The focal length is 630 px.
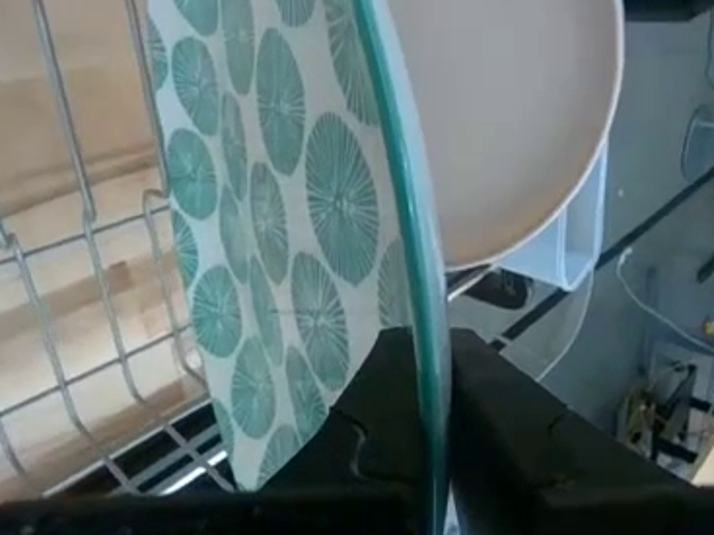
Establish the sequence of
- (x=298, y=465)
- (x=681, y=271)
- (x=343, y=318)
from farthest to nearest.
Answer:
(x=681, y=271) → (x=343, y=318) → (x=298, y=465)

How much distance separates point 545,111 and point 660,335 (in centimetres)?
371.2

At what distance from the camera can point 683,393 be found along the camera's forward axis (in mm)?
3734

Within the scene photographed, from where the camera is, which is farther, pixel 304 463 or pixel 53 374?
pixel 53 374

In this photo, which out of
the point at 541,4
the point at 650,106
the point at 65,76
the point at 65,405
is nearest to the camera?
the point at 541,4

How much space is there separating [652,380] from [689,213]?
1.010 m

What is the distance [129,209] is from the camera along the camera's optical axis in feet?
0.970

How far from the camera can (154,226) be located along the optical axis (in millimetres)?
307

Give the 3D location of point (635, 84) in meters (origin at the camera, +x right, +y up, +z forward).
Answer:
(1.120, 0.736, 2.466)

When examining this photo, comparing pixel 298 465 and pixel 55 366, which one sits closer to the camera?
pixel 298 465

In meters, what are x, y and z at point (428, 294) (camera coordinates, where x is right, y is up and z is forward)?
(0.009, -0.003, 0.080)

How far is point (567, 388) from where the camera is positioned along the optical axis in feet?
9.169

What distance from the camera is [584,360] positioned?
286.2 centimetres

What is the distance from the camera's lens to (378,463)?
0.063 metres

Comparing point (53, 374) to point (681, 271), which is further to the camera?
point (681, 271)

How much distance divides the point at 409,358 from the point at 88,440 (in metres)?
0.269

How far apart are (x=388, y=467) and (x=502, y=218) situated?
211 millimetres

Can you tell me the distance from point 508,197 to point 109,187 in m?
0.176

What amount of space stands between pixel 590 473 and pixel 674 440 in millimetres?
4221

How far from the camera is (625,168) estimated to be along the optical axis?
8.528 feet

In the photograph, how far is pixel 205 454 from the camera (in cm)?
34.8

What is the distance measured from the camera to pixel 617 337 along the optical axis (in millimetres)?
3097

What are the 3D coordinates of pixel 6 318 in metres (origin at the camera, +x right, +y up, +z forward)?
(-0.146, -0.021, 0.271)
